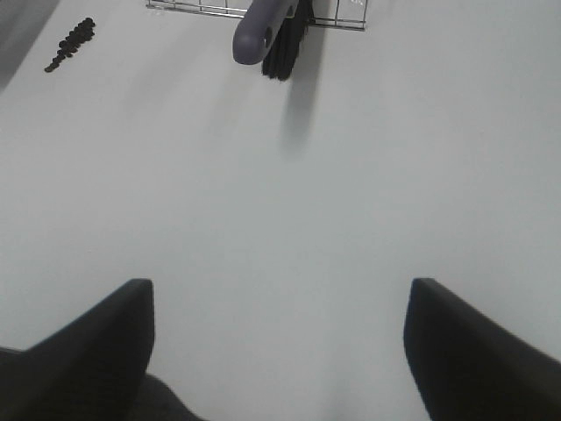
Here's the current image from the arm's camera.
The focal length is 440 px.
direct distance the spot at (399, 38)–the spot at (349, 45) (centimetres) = 7
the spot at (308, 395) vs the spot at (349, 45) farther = spot at (349, 45)
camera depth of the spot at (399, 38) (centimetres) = 58
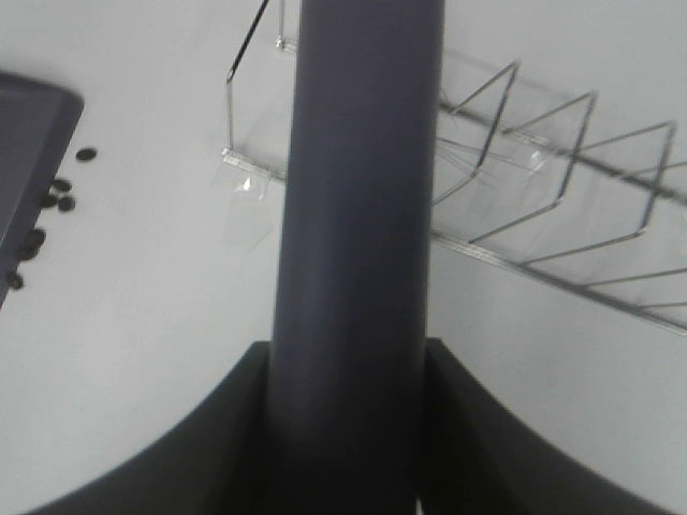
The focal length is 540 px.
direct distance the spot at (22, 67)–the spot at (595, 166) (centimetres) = 37
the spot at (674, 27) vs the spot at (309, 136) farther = spot at (674, 27)
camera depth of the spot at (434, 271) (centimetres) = 34
